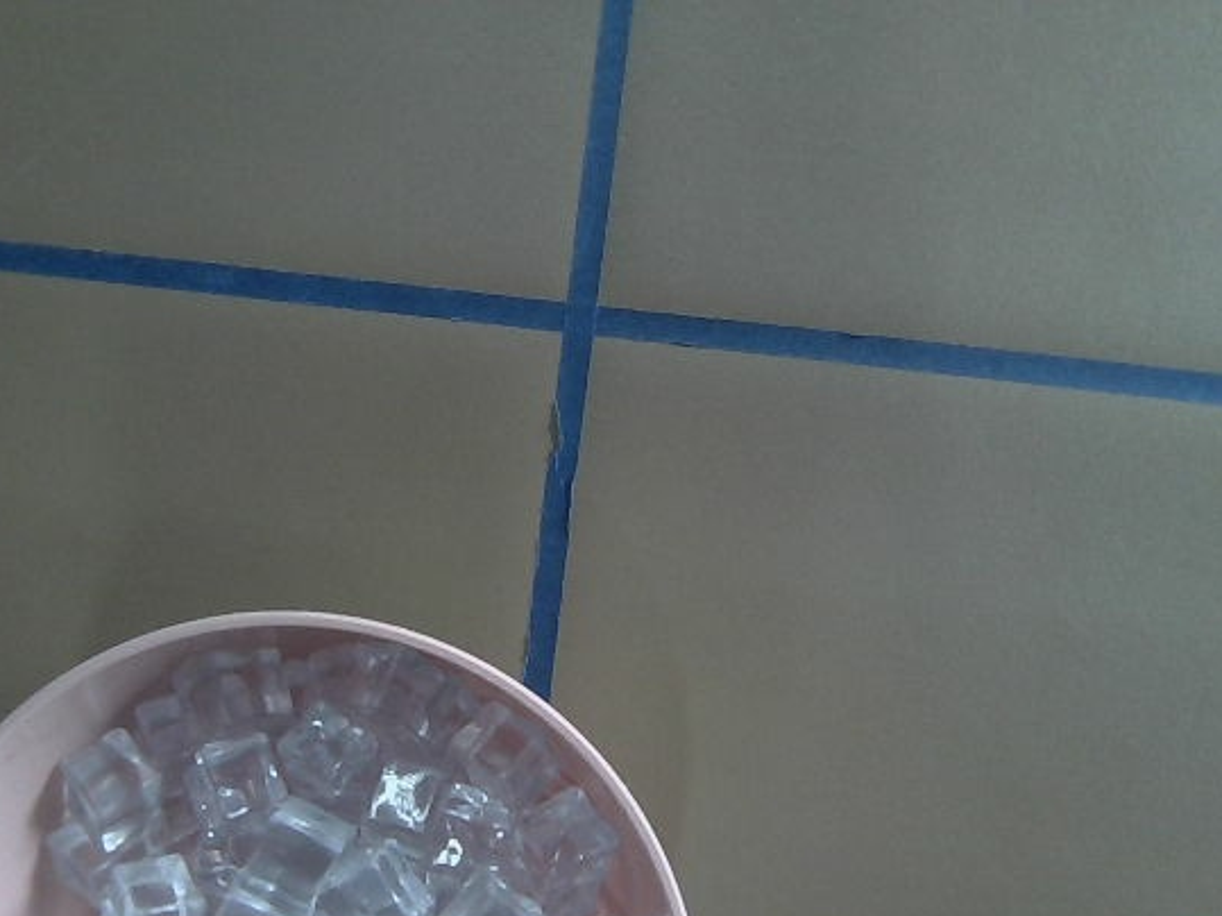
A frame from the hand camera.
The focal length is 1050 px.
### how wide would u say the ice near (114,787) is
Just about 2.5 cm.

